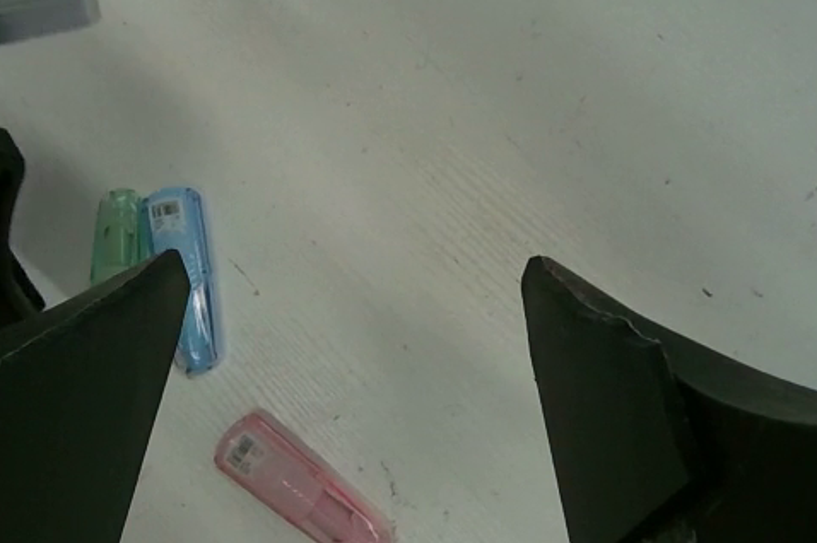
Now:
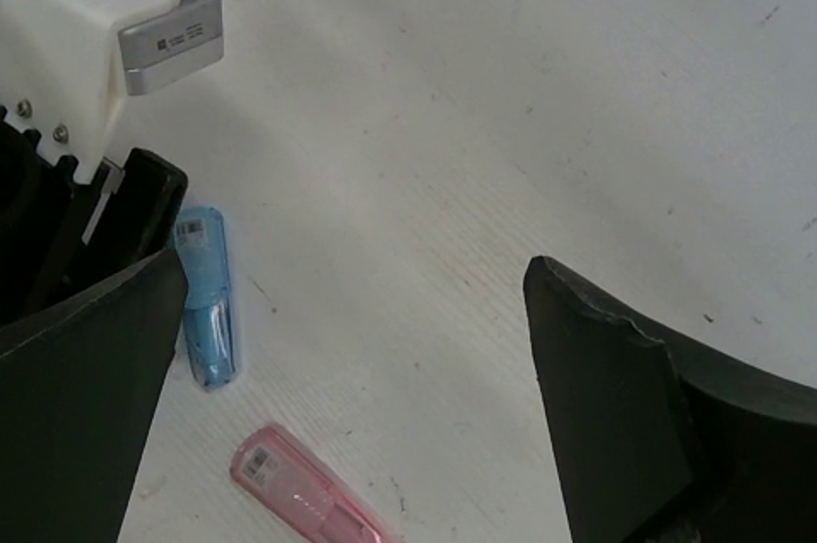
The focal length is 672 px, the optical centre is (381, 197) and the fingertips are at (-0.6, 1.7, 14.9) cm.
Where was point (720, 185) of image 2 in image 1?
[720, 153]
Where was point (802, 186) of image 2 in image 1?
[805, 153]
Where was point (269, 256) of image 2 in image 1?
[250, 238]
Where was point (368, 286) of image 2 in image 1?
[353, 266]
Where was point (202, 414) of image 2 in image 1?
[185, 401]
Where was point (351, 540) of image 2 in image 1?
[341, 527]
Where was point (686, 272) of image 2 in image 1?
[684, 245]
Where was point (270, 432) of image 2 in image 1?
[256, 419]
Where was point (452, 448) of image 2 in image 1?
[443, 431]
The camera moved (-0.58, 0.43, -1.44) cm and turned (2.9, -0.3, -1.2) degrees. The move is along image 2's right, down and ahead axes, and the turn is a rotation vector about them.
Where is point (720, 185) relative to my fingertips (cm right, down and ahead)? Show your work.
In image 1: (720, 153)
Lens distortion: small
Corrected for the turn = (720, 153) rotated by (-2.9, 0.3, 1.2) degrees = (724, 194)
Parallax in y = 194 - 185 = 9 px, too small to triangulate
Estimated depth ~ 31.5 cm
Right of the camera = (x - centre x) * depth / focal length = (720 - 381) * 31.5 / 672 = 15.9 cm
Down from the camera = (y - centre y) * depth / focal length = (185 - 197) * 31.5 / 672 = -0.6 cm
Offset = (right, down, depth) - fingertips = (15.9, -0.6, 31.5) - (-0.6, 1.7, 14.9) = (16.5, -2.3, 16.6) cm
Between the fingers? no
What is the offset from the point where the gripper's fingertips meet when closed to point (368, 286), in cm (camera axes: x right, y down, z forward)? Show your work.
In image 1: (353, 266)
Lens distortion: small
Corrected for the turn = (353, 266) rotated by (-2.9, 0.3, 1.2) degrees = (355, 300)
Parallax in y = 300 - 286 = 14 px
Pixels from centre = 300 - 197 = 103 px
Depth = (focal length * move down - pixels from centre * move ahead) / parallax = (672 * 0.43 - 103 * (-1.44)) / 14 = (288.96 - (-148.32)) / 14 = 437.28 / 14 = 31.2 cm
Right of the camera = (x - centre x) * depth / focal length = (368 - 381) * 31.2 / 672 = -0.6 cm
Down from the camera = (y - centre y) * depth / focal length = (286 - 197) * 31.2 / 672 = 4.1 cm
Offset = (right, down, depth) - fingertips = (-0.6, 4.1, 31.2) - (-0.6, 1.7, 14.9) = (0.0, 2.4, 16.3) cm
Between the fingers? no
